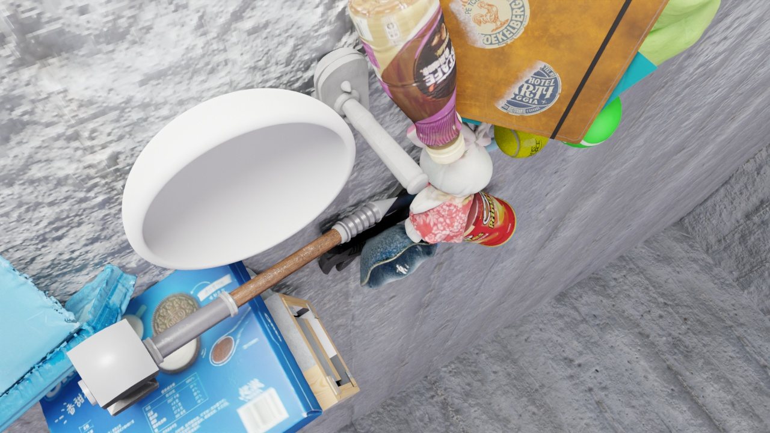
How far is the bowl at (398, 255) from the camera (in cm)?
71.6
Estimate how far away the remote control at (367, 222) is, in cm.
67.3
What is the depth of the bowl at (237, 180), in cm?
41.8
